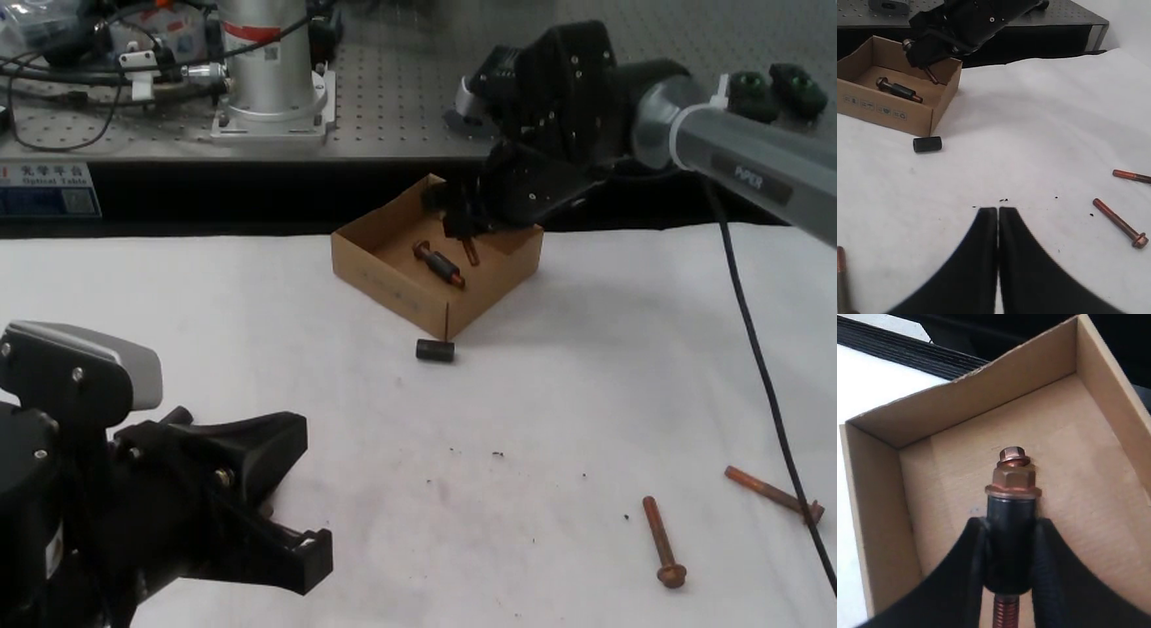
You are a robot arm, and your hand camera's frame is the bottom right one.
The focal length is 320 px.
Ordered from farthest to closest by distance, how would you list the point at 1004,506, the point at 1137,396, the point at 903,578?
1. the point at 903,578
2. the point at 1137,396
3. the point at 1004,506

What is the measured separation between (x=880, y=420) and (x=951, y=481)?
0.06 meters

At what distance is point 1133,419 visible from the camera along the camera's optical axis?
0.14 metres

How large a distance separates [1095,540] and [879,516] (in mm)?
118

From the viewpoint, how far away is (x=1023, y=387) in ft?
0.65

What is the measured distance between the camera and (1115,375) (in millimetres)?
144

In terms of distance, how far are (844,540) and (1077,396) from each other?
0.18 m

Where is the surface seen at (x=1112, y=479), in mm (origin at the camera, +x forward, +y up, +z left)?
(179, -5, -67)

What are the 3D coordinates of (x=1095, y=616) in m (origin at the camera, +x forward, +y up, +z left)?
(0.063, -0.028, -0.020)

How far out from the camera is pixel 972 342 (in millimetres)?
241

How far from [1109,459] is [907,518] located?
0.423ft

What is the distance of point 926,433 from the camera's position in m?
0.21

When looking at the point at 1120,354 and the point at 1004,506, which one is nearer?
the point at 1004,506

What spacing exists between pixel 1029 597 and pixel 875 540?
8.6cm

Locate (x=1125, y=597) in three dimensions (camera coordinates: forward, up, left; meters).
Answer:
(0.162, -0.063, -0.067)

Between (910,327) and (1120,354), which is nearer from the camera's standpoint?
(1120,354)

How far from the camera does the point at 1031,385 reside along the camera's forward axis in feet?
0.65

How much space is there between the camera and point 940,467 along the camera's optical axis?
0.694ft

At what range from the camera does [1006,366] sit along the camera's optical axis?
6.96 inches

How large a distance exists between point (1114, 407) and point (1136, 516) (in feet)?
0.20

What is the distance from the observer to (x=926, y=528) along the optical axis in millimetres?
203

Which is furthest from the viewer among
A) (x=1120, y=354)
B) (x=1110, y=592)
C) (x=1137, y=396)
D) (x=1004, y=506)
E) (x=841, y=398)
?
(x=841, y=398)
